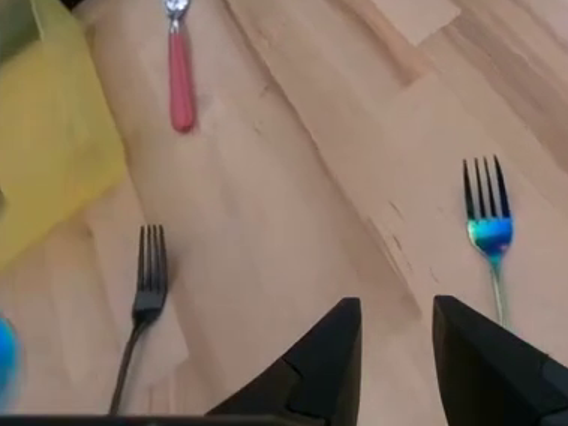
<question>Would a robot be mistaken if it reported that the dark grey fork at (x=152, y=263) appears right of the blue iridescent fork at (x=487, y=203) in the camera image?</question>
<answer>yes</answer>
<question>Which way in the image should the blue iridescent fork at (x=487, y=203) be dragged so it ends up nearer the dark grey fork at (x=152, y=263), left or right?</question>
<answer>left</answer>
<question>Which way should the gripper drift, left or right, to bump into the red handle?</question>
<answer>left</answer>
